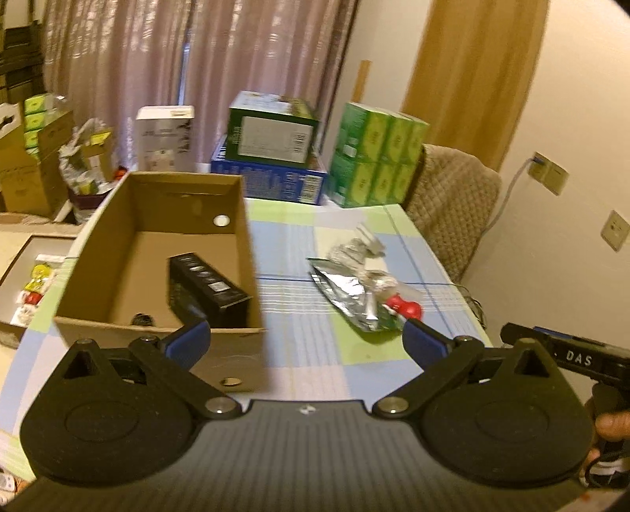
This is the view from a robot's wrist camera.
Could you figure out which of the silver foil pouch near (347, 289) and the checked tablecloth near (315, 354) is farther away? The silver foil pouch is more distant.
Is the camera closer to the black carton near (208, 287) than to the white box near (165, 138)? yes
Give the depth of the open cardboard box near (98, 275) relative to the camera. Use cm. I'd say 32.2 centimeters.
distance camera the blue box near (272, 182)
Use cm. Its depth is about 69.0 centimeters.
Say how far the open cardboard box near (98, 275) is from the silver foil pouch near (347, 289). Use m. 0.380 meters or so.
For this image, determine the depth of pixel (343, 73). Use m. Pixel (343, 73) sits about 1.359 meters away.
